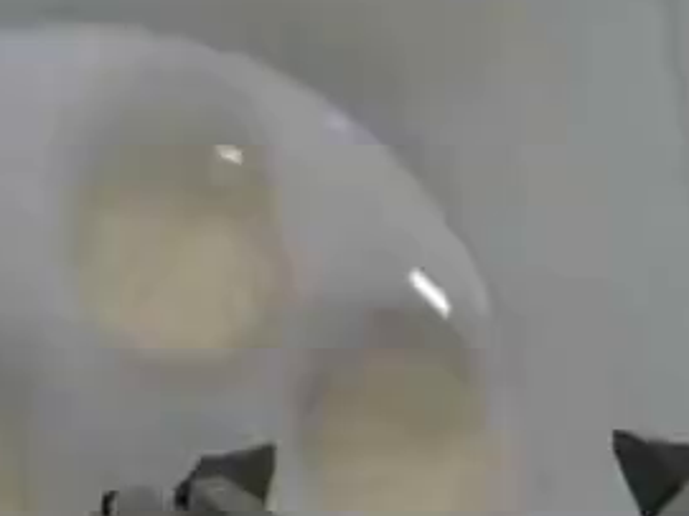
depth at the surface at (156, 280) (centimeters): 32.4
the surface at (593, 390) depth (from camera) (centimeters): 43.6
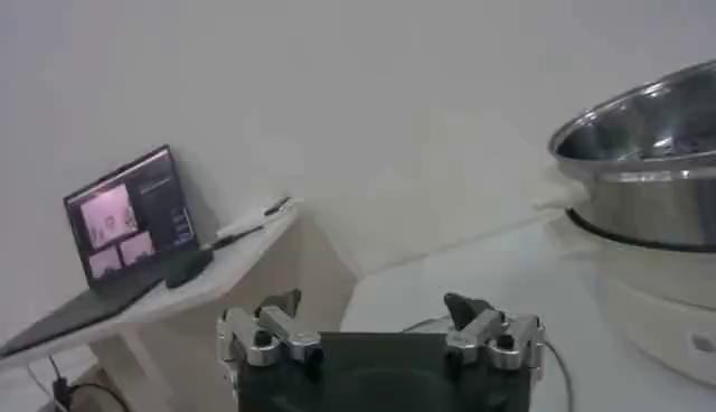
depth at the laptop seen at (129, 213) (centimeters): 90.1
the surface at (433, 286) depth (from camera) (centimeters): 68.0
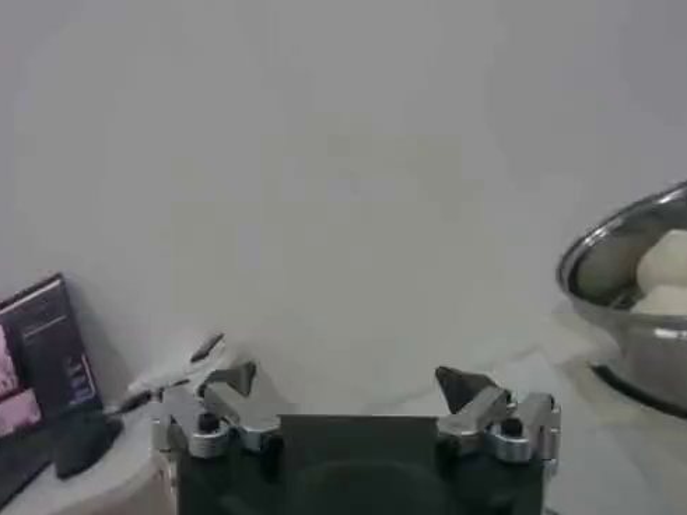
depth at the surface at (344, 56) (centimeters): 68.1
the surface at (109, 349) depth (from camera) (centimeters): 83.1
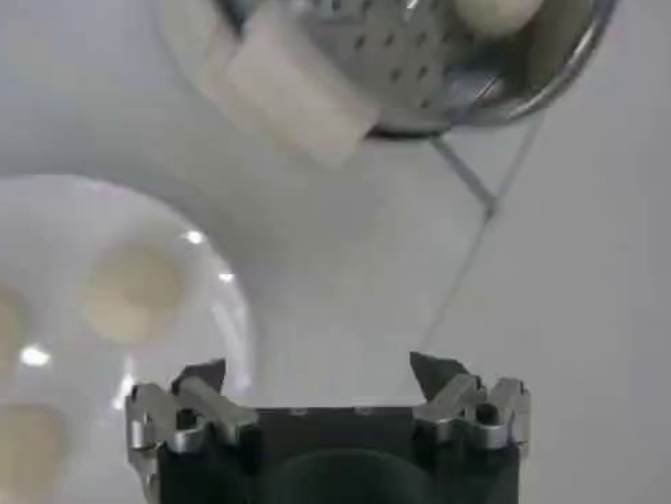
depth at the bare white desk seen at (627, 274) (centimeters): 63.1
the surface at (148, 75) depth (from camera) (centimeters): 37.3
